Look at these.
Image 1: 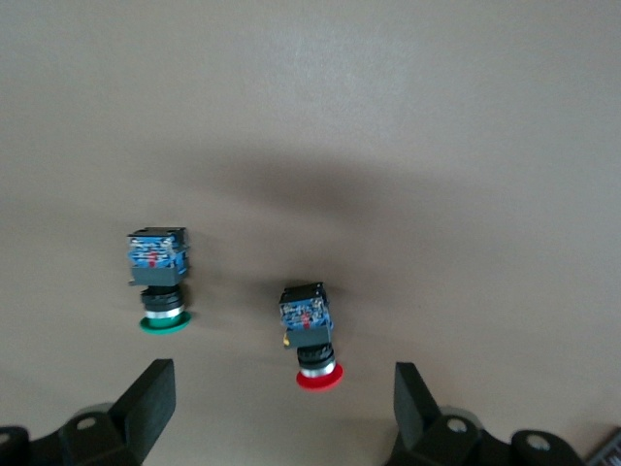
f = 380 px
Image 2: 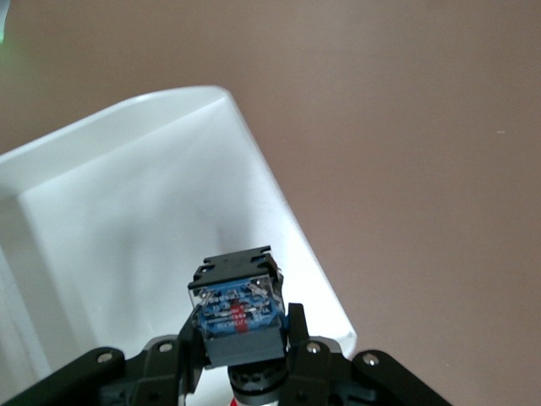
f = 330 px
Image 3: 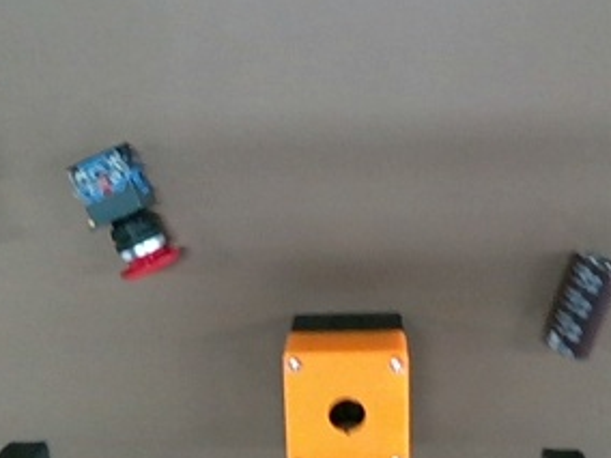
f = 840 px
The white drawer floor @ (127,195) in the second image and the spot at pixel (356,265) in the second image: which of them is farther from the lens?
spot at pixel (356,265) in the second image
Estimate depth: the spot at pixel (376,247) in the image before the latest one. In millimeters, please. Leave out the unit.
431
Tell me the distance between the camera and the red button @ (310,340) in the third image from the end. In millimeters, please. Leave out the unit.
281
